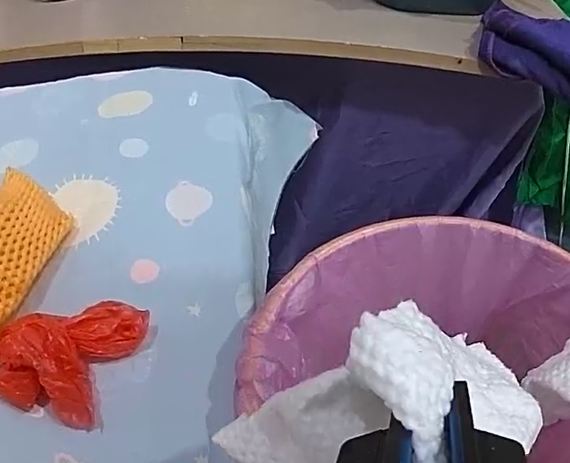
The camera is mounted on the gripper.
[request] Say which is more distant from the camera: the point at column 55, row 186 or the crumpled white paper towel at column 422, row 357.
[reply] The point at column 55, row 186 is more distant.
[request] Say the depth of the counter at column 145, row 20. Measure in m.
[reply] The camera is 0.504 m from the counter at column 145, row 20.
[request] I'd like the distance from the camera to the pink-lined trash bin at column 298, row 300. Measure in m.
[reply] Maybe 0.277 m.
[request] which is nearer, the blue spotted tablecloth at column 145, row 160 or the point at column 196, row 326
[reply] The point at column 196, row 326.
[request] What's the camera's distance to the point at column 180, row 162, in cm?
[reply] Looks like 38.4 cm.
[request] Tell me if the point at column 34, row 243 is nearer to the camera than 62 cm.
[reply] yes
